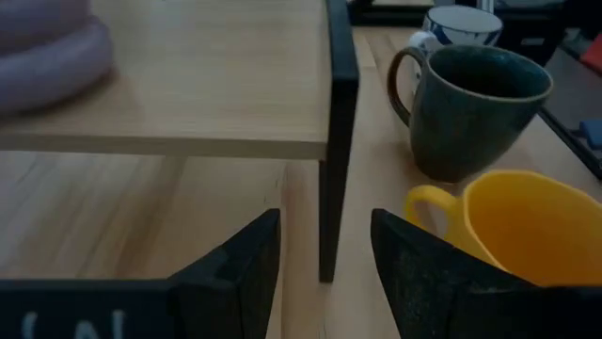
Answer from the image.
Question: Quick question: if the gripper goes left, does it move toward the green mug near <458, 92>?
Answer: no

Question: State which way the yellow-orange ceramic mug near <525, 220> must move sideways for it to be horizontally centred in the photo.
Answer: left

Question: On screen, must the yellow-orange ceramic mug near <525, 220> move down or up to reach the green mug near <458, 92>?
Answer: up

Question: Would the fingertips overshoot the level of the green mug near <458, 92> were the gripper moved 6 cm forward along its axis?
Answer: no

